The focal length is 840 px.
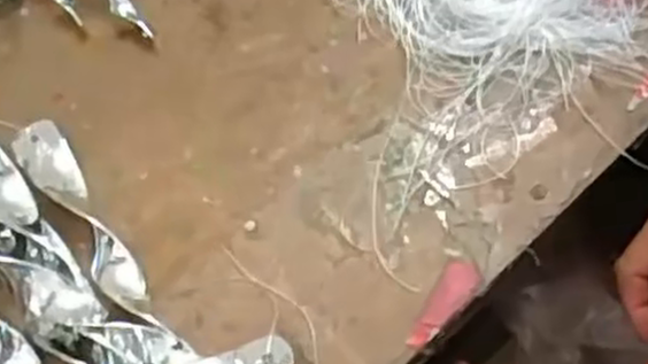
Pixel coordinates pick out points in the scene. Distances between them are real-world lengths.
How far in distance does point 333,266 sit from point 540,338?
584 mm

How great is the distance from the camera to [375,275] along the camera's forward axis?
16.35 inches

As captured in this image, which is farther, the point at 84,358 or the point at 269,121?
the point at 269,121

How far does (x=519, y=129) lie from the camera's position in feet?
1.477

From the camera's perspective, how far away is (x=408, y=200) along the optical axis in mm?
436

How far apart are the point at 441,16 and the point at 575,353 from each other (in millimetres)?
689

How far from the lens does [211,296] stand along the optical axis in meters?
0.422

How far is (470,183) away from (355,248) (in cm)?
7.0

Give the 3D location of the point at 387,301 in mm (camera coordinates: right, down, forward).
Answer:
(31, 57, 408)

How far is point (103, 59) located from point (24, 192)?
114 millimetres

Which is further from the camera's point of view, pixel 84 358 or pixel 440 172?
pixel 440 172

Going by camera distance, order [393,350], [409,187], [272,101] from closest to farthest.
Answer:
[393,350] → [409,187] → [272,101]

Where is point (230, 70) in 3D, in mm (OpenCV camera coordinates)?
(-53, -65, 498)

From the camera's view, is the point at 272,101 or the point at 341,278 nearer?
the point at 341,278

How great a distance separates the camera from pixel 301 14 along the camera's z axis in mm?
509

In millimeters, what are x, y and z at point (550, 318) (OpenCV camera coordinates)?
(257, 156, 942)

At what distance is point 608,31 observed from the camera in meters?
0.477

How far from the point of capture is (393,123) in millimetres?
462

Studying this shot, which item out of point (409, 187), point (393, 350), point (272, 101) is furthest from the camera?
point (272, 101)

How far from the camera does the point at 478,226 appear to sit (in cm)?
42.4

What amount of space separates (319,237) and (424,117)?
0.090 m

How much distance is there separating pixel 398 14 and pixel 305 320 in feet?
0.647

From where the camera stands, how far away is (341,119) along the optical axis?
1.543 ft
